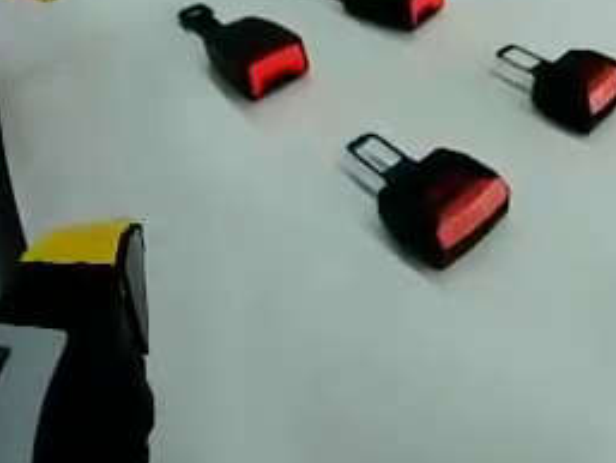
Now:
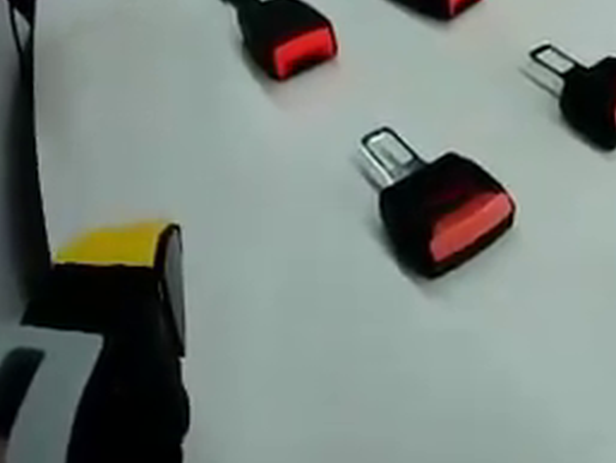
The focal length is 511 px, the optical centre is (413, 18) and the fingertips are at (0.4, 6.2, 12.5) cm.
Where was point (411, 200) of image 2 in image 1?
[408, 197]
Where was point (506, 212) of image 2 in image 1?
[502, 198]
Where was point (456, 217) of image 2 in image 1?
[457, 206]
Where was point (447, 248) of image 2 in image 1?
[453, 236]
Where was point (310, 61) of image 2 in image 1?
[283, 78]
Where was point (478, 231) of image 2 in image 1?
[479, 218]
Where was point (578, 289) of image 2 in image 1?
[579, 265]
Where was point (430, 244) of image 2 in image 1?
[437, 233]
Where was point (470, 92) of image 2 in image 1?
[442, 94]
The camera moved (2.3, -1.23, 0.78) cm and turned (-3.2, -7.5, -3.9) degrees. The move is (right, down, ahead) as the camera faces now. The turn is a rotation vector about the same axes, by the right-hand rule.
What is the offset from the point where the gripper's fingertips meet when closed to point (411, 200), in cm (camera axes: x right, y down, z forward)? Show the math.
Match in image 1: (408, 197)
Lens distortion: small
With the camera's turn undone = (408, 197) rotated by (3.2, 7.5, 3.9) degrees = (464, 168)
Shift in x = 464 − 411 = 53 px
Pixels from centre = 464 − 413 = 51 px
Depth = (focal length × move right − pixels from centre × move ahead) ÷ shift = (511 × 2.3 − 51 × 0.78) ÷ 53 = (1175.3 − 39.78) ÷ 53 = 1135.52 ÷ 53 = 21.4 cm
Right of the camera ≈ -0.1 cm
Down from the camera ≈ 8.0 cm
From the fingertips = (right, down, depth) − fingertips = (-0.1, 8.0, 21.4) − (0.4, 6.2, 12.5) = (-0.5, 1.8, 8.9) cm
Between the fingers? no
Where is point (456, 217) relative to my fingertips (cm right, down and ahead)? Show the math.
Match in image 1: (457, 206)
Lens distortion: small
With the camera's turn undone = (457, 206) rotated by (3.2, 7.5, 3.9) degrees = (512, 182)
Shift in x = 512 − 456 = 56 px
Pixels from centre = 512 − 413 = 99 px
Depth = (focal length × move right − pixels from centre × move ahead) ÷ shift = (511 × 2.3 − 99 × 0.78) ÷ 56 = (1175.3 − 77.22) ÷ 56 = 1098.08 ÷ 56 = 19.6 cm
Right of the camera ≈ 1.8 cm
Down from the camera ≈ 8.1 cm
From the fingertips = (right, down, depth) − fingertips = (1.8, 8.1, 19.6) − (0.4, 6.2, 12.5) = (1.4, 1.9, 7.1) cm
Between the fingers? no
